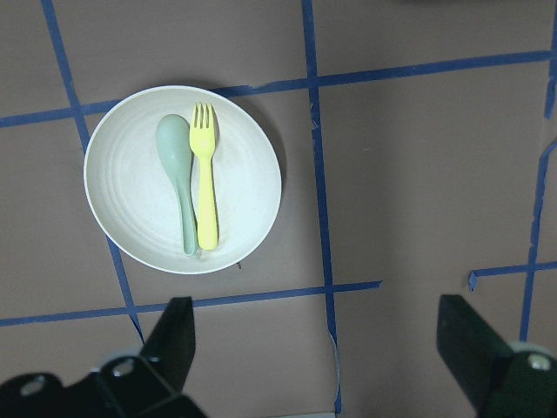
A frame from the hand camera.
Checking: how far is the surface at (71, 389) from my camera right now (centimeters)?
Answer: 10.0 cm
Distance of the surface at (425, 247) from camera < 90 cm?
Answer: Yes
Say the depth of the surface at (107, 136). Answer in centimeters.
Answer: 41.6 cm
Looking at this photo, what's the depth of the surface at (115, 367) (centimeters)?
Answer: 9.7 cm
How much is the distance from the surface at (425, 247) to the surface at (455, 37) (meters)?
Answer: 0.224 m
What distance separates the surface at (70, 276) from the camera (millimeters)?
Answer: 475 mm
